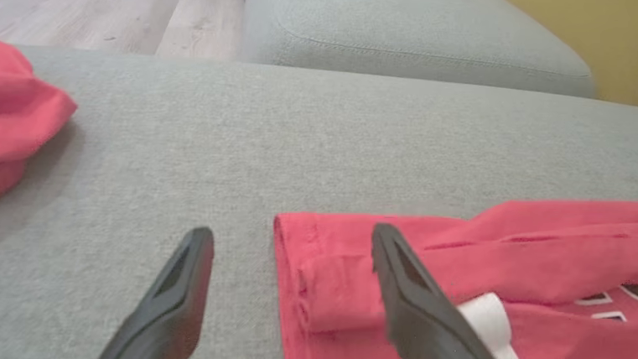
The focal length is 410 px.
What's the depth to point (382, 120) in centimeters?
Approximately 32.2 centimeters
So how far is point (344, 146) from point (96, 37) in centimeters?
Approximately 127.4 centimeters
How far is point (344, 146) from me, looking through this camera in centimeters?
Approximately 28.1 centimeters
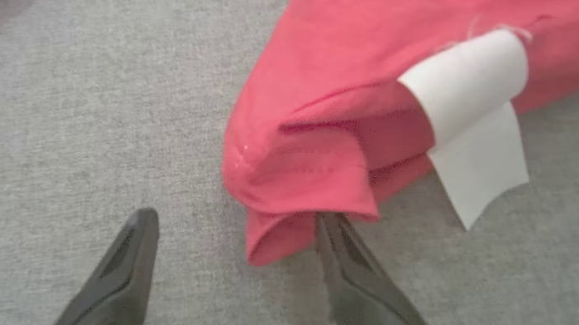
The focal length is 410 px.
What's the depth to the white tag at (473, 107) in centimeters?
Approximately 10.3 centimeters
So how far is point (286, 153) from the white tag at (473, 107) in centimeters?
Approximately 4.6 centimeters
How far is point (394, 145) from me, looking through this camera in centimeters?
Approximately 11.6 centimeters
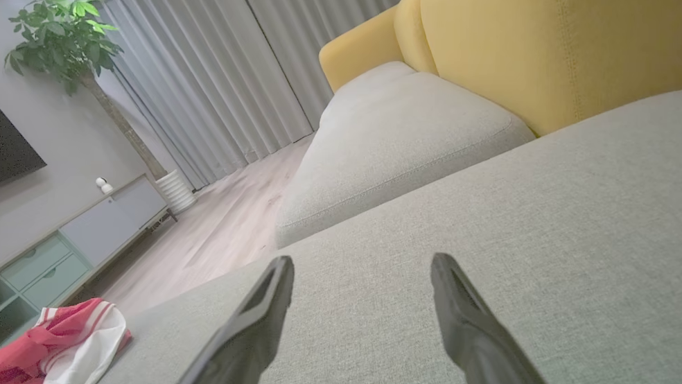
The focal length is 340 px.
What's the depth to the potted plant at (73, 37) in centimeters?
Approximately 298.5 centimeters
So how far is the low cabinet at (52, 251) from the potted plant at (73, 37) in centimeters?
Approximately 190.9 centimeters
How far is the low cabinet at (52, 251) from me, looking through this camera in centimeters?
Approximately 206.6 centimeters
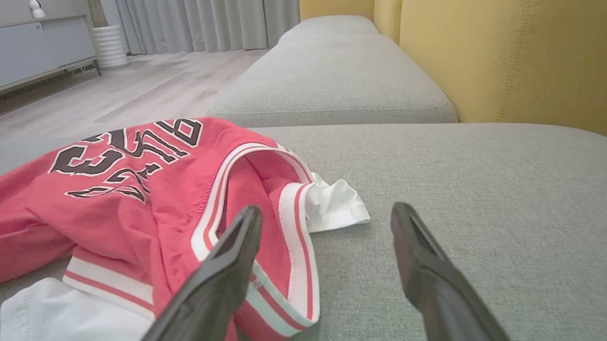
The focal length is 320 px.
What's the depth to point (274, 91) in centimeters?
Approximately 74.1 centimeters
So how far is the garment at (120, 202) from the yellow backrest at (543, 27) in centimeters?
Approximately 63.3 centimeters
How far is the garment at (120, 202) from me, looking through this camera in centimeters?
Approximately 22.8 centimeters
